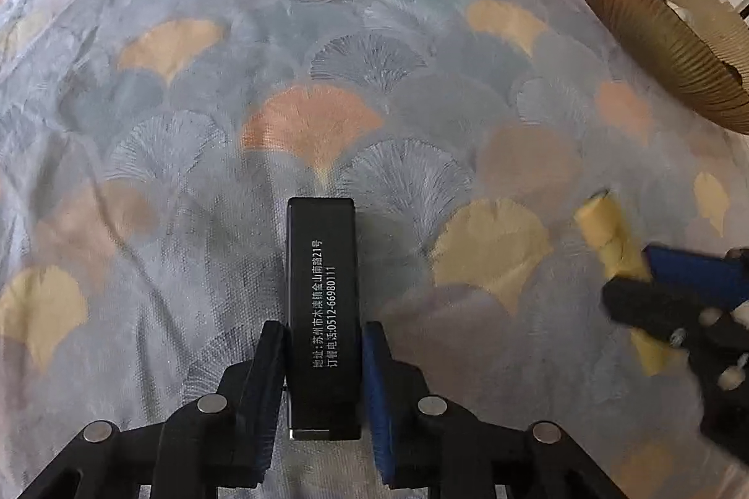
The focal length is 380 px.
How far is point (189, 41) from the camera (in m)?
0.169
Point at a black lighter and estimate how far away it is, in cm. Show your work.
Position in the image: (322, 292)
Opposite edges: (287, 319), (360, 318)
Apparent size = sqrt((360 - 287)^2 + (319 - 318)^2) = 73 px
Physical size ≈ 2.3 cm
Distance = focal length * physical size / apparent size = 380 * 2.3 / 73 = 12.0 cm
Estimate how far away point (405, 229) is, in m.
0.139
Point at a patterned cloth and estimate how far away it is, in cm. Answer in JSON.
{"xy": [175, 142], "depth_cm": 15.0}
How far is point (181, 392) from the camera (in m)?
0.120
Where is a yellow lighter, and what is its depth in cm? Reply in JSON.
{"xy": [605, 232], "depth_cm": 11.9}
